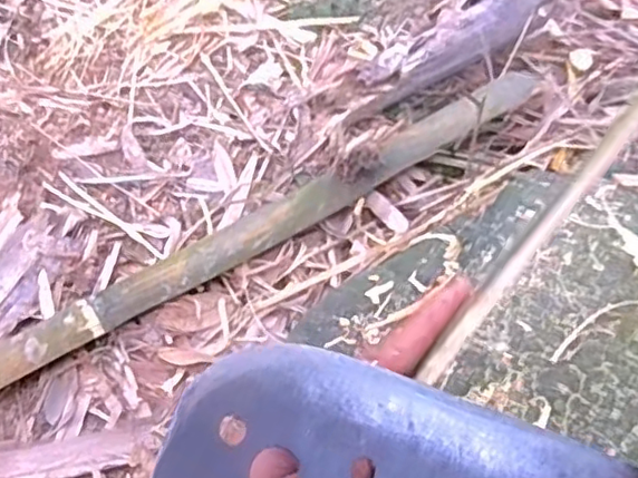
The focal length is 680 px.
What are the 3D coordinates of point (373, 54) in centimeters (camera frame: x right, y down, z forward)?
(9.2, -34.6, 135.6)

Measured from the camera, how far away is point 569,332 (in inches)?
23.92

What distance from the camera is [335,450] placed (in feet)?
0.800

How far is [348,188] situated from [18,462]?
24.51 inches

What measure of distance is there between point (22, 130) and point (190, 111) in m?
0.323

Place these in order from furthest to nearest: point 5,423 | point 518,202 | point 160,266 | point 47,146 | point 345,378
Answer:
point 47,146 > point 160,266 > point 5,423 > point 518,202 > point 345,378

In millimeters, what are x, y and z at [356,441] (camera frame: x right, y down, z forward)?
(13, 75, 248)

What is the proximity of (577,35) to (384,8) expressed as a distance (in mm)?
460

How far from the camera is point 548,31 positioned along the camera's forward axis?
56.82 inches

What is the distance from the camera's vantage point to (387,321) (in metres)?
0.671

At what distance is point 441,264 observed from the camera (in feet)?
2.270

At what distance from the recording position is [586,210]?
0.696 metres

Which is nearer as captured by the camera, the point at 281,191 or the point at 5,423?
the point at 5,423

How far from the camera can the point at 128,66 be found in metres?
1.388

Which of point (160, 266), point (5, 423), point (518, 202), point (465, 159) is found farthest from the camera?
point (465, 159)

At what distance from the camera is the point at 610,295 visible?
2.042 ft

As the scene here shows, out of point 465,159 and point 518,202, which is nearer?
point 518,202

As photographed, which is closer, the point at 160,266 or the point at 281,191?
the point at 160,266

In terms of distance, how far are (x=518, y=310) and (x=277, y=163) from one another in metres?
0.618

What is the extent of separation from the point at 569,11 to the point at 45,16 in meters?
1.143

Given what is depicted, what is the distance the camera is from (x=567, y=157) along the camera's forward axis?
1156 millimetres

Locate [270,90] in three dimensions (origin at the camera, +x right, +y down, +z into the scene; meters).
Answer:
(-0.100, -0.279, 1.325)

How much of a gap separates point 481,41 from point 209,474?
47.21 inches
